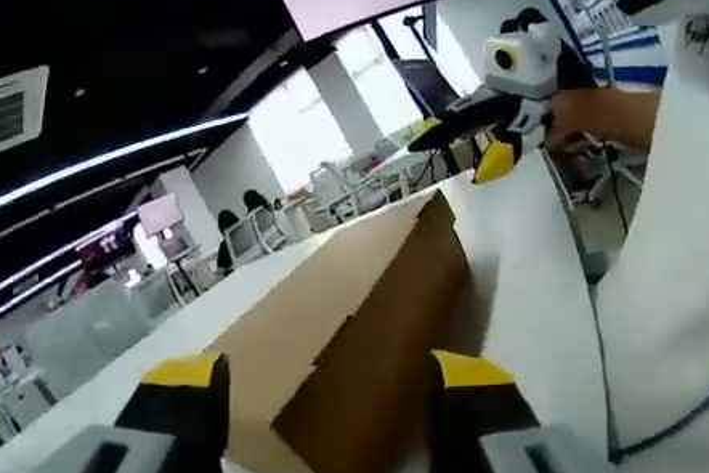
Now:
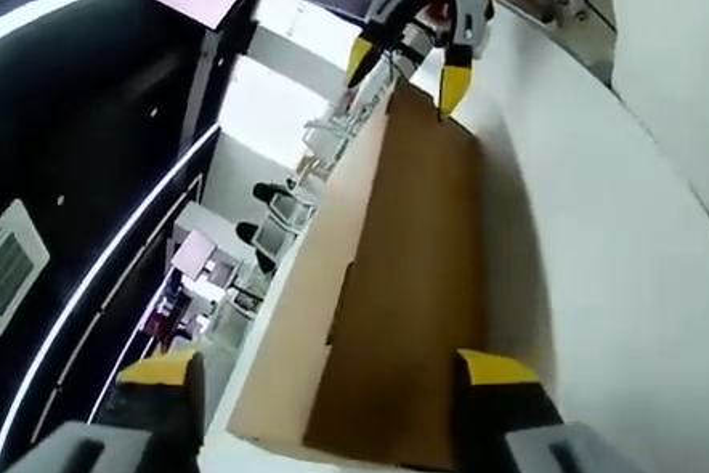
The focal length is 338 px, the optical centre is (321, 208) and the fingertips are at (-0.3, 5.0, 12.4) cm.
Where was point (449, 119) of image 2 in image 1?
[454, 235]
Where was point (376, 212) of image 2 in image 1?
[381, 286]
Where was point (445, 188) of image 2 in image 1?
[429, 293]
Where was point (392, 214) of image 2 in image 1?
[389, 292]
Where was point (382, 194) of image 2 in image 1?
[390, 276]
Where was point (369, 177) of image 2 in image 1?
[387, 257]
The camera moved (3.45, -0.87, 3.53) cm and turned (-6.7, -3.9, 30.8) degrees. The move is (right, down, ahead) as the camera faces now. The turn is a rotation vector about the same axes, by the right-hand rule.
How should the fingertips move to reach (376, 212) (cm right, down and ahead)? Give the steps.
Match in image 1: (381, 286)
Lens distortion: small
Without the rotation = (381, 286) rotated by (6.7, 3.9, -30.8) degrees = (424, 201)
Shift in x = 424 − 376 = 48 px
Pixels from centre = 424 − 321 = 103 px
Depth = (focal length × move right − pixels from centre × move ahead) / shift = (338 × 3.45 − 103 × 3.53) / 48 = (1166.1 − 363.59) / 48 = 802.51 / 48 = 16.7 cm
Right of the camera = (x − centre x) × depth / focal length = (376 − 321) × 16.7 / 338 = 2.7 cm
Down from the camera = (y − centre y) × depth / focal length = (212 − 208) × 16.7 / 338 = 0.2 cm
From the fingertips = (right, down, depth) − fingertips = (2.7, 0.2, 16.7) − (-0.3, 5.0, 12.4) = (3.0, -4.8, 4.3) cm
Would the fingertips close on that exact spot? no
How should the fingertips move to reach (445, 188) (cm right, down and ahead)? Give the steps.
Match in image 1: (429, 293)
Lens distortion: too large to triangulate
Depth ≈ 22.3 cm
Right of the camera ≈ 8.6 cm
Down from the camera ≈ -1.4 cm
From the fingertips = (right, down, depth) − fingertips = (8.6, -1.4, 22.3) − (-0.3, 5.0, 12.4) = (8.9, -6.4, 9.9) cm
Would the fingertips close on that exact spot? no
